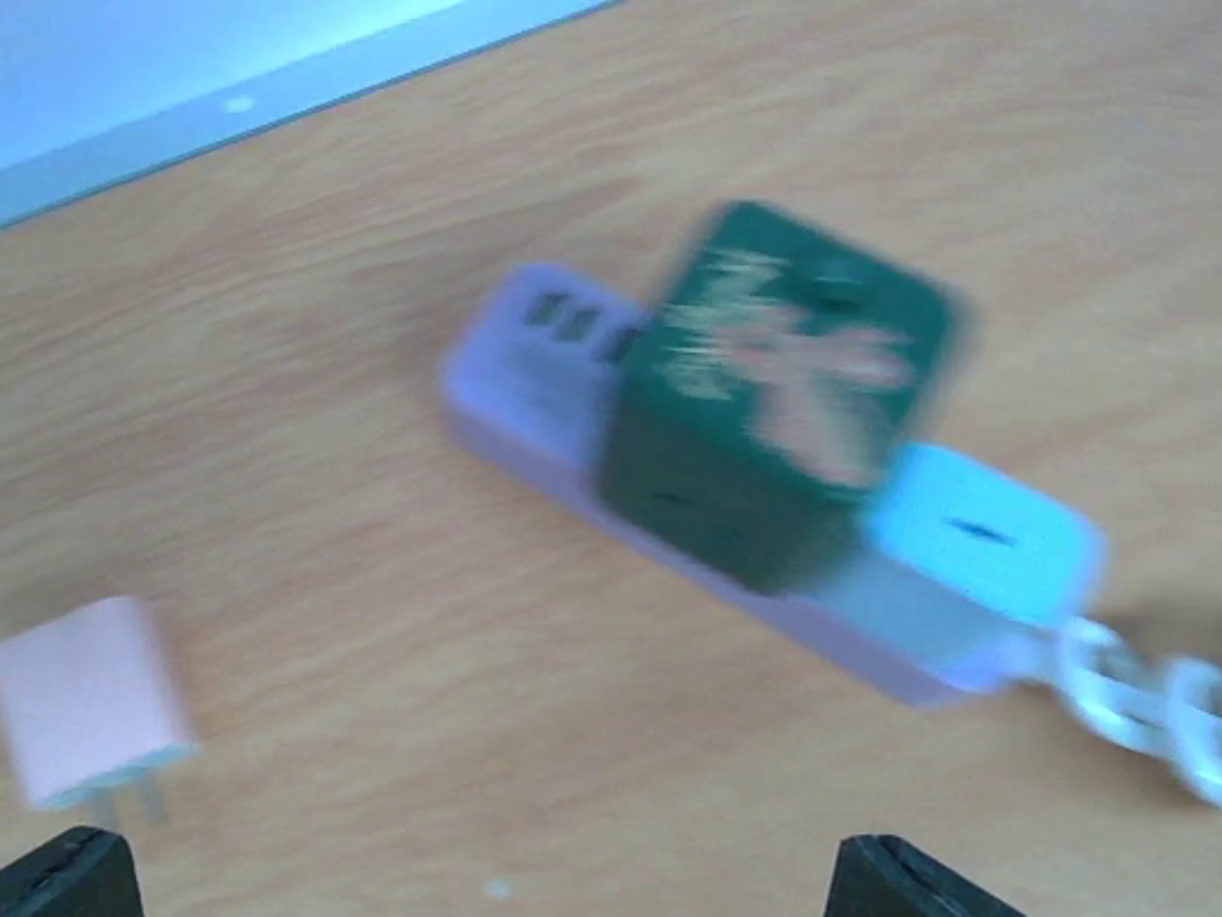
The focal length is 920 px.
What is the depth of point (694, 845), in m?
0.238
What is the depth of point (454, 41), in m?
0.311
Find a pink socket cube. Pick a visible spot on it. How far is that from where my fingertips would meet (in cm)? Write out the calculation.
Where the fingertips would meet: at (485, 883), depth ~ 9.5 cm
Pink socket cube: at (92, 715), depth ~ 22.6 cm
Forward = object depth - fingertip depth = 22.6 - 9.5 = 13.1 cm
Right of the fingertips ~ -9.6 cm
Down from the fingertips ~ 0.5 cm
Total distance = sqrt(forward**2 + right**2 + down**2) = sqrt(13.1**2 + (-9.6)**2 + 0.5**2) = 16.2 cm
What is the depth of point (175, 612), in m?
0.260
